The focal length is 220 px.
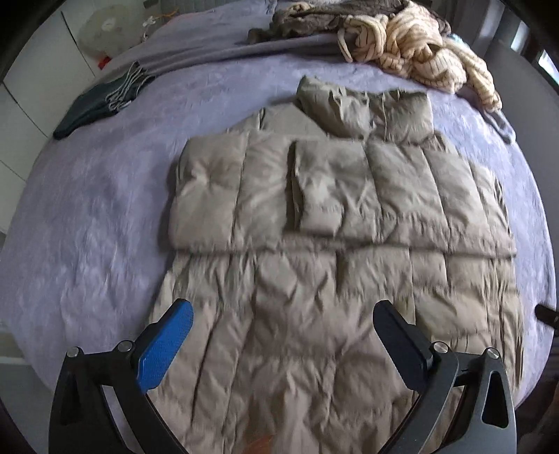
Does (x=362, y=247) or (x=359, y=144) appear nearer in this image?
(x=362, y=247)

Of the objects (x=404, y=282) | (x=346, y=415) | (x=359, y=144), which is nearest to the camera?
(x=346, y=415)

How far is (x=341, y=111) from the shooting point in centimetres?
25.5

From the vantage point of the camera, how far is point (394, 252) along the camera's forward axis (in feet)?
0.695

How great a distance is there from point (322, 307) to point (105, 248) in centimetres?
32.1

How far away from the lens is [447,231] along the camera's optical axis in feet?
0.673

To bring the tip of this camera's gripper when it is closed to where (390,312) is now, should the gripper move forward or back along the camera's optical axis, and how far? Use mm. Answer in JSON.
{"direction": "back", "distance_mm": 46}

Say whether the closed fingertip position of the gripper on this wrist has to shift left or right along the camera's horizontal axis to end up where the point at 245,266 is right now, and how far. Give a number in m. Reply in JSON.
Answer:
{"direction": "left", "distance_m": 0.037}

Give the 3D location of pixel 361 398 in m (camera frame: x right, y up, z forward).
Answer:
(0.074, -0.148, 0.146)

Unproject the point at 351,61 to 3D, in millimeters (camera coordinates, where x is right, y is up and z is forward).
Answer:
(182, 452, 389)

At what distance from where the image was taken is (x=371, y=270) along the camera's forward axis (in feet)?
0.676

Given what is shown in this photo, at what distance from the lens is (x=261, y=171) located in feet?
0.824

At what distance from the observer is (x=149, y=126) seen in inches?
13.04

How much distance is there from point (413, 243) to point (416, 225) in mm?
21

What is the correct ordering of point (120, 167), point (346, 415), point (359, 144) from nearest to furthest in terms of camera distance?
1. point (346, 415)
2. point (359, 144)
3. point (120, 167)

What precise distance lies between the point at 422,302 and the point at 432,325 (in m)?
0.030

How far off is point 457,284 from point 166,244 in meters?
0.372

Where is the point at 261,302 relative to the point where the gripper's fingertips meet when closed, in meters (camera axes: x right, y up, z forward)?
(-0.019, -0.031, 0.077)

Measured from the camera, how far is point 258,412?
157mm

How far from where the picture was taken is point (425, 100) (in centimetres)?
23.5

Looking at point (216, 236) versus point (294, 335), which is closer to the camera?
point (294, 335)

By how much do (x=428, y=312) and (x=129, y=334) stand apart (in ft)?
1.204

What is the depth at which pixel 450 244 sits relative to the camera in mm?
204

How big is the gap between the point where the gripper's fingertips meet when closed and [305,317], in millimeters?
75

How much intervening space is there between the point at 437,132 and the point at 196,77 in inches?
21.16

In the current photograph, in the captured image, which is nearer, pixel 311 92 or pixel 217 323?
pixel 217 323

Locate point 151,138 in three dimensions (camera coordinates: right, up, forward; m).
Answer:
(-0.242, 0.186, 0.318)
